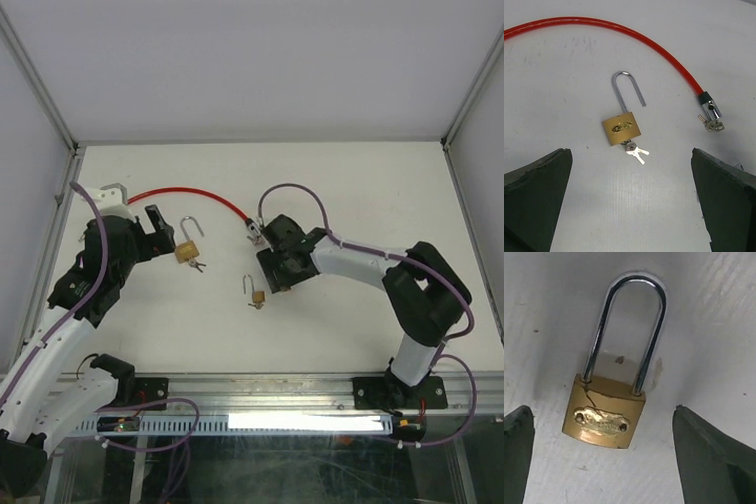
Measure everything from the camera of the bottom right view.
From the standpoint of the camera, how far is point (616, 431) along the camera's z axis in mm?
148

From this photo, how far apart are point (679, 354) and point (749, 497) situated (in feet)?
0.255

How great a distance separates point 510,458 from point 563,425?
4.2 cm

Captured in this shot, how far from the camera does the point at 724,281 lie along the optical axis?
0.427 ft

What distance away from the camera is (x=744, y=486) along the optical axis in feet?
0.250

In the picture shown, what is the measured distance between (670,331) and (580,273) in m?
0.041

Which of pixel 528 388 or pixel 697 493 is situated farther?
pixel 528 388

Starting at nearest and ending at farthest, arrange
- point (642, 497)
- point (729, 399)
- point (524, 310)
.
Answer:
point (524, 310), point (729, 399), point (642, 497)

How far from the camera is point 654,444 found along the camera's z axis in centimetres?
16.6

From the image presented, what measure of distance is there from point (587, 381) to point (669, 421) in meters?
0.042

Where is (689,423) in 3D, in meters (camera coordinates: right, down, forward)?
(0.020, 0.016, 0.124)

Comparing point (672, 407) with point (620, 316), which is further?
point (672, 407)

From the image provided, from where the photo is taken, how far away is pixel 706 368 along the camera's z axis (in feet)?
0.483

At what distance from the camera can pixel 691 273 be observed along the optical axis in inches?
5.06

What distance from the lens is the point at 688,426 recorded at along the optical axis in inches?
4.96

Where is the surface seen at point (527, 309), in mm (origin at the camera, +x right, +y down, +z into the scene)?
(-39, -26, 134)

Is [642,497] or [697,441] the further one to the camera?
[642,497]

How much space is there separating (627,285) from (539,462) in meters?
0.095

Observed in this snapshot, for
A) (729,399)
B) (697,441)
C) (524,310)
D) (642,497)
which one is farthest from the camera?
(642,497)

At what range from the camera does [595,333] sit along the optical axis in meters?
0.139

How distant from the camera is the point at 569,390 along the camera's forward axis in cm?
15.2

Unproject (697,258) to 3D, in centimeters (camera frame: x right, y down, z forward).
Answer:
(2.4, -4.2, 12.6)

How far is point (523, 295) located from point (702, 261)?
0.066 m
